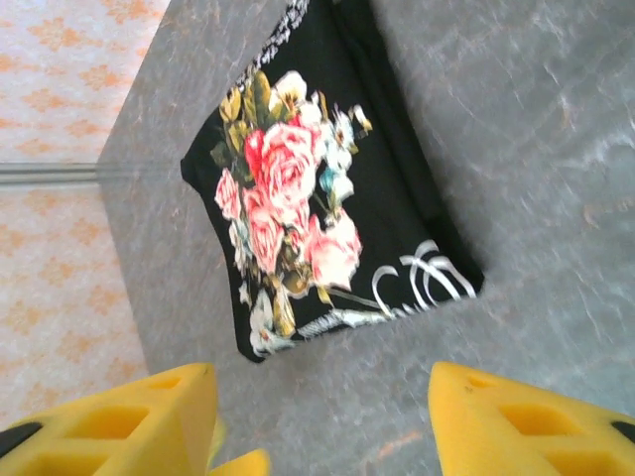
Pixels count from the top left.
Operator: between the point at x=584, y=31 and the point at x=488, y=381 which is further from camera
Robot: The point at x=584, y=31
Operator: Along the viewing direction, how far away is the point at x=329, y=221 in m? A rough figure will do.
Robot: 0.26 m
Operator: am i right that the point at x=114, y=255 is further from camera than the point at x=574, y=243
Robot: Yes
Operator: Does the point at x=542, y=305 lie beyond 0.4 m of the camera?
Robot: No
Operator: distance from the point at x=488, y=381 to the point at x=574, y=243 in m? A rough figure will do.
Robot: 0.15 m
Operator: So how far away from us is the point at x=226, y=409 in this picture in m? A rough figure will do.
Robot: 0.50 m
